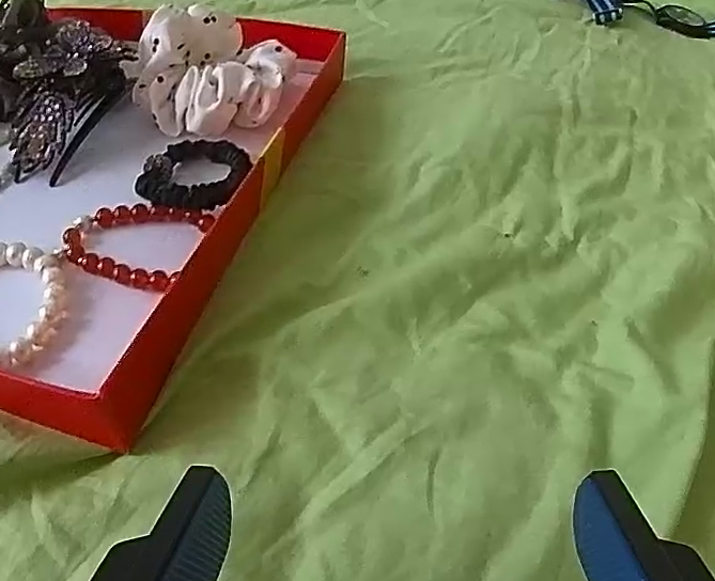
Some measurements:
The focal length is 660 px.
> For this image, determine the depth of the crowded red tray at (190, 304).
22.5cm.
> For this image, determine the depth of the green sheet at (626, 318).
23.9cm.
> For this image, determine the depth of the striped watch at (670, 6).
47.1cm.
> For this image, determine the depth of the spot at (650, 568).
8.1cm.
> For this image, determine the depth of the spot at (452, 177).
29.9cm.
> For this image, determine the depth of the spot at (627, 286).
25.5cm.
